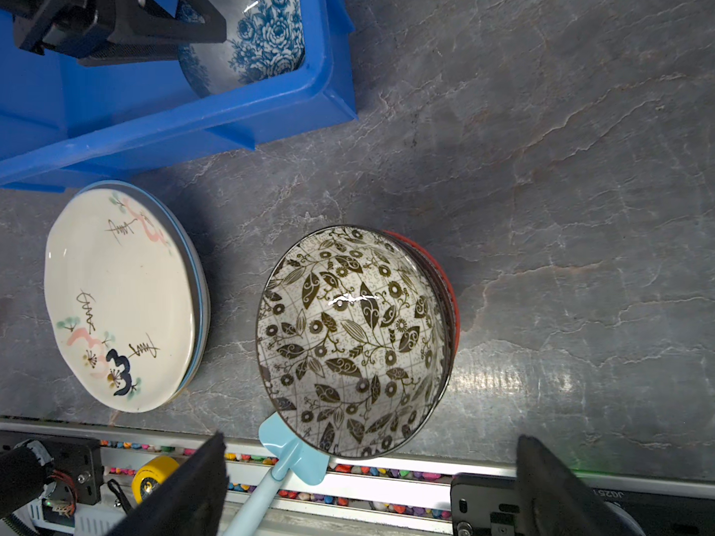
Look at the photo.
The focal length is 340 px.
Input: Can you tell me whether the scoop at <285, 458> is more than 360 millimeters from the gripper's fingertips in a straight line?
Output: No.
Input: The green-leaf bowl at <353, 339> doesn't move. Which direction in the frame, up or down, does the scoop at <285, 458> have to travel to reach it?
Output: Up.
